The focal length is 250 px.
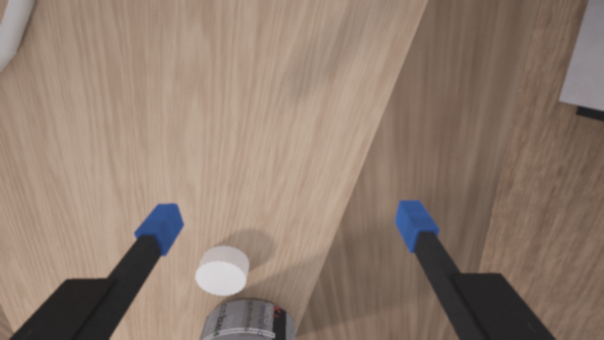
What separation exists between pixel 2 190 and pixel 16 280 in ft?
0.266

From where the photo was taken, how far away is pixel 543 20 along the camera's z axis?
0.843m

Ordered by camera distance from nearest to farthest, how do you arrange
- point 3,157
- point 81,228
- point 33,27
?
point 33,27, point 3,157, point 81,228

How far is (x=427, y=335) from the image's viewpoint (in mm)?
226

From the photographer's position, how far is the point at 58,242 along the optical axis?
16.2 cm

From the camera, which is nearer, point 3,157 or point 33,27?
point 33,27

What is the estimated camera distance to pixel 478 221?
166mm

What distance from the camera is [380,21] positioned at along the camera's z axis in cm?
11.1

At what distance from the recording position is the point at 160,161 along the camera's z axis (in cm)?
13.8

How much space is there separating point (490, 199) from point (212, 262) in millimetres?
181

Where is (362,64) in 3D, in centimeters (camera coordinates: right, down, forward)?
(2.9, -5.0, 11.9)

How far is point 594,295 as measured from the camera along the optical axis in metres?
1.543

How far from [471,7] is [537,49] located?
1146mm

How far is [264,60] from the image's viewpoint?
0.382ft

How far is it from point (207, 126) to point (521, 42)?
158 millimetres

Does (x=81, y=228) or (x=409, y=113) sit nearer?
(x=409, y=113)

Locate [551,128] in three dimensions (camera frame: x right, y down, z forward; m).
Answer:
(1.032, -0.170, 1.025)

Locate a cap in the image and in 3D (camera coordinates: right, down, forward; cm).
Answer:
(223, 270), at (-5.1, 6.5, 16.0)
